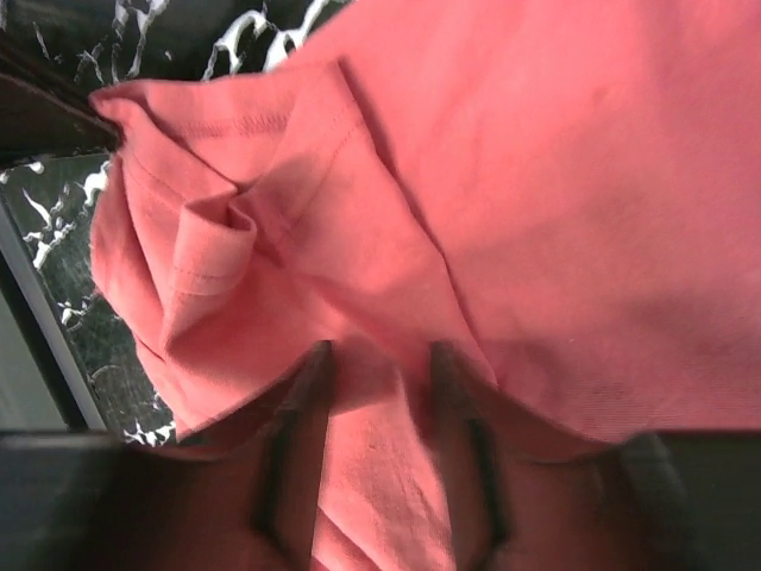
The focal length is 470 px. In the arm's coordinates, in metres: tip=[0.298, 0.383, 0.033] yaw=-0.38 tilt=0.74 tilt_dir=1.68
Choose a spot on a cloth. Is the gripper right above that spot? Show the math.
Cloth: at (519, 181)
Going straight down, the gripper lands at: (384, 347)
Gap right in the picture ~ 0.038 m
Gap up in the picture ~ 0.052 m
Picture right, in the arm's axes = (cos(yaw), sin(yaw)) = (cos(-0.38), sin(-0.38)) = (0.929, -0.371)
Picture up, in the arm's axes = (-sin(yaw), cos(yaw)) = (0.371, 0.929)
Move = gap right * picture right + gap up * picture up = 0.038 * (0.929, -0.371) + 0.052 * (0.371, 0.929) = (0.055, 0.034) m
Goal = tip + move = (0.298, 0.383) + (0.055, 0.034) = (0.353, 0.417) m
Length of the move = sqrt(0.055**2 + 0.034**2) = 0.065 m
Lined up (within 0.02 m)? 0.065 >= 0.02, so no
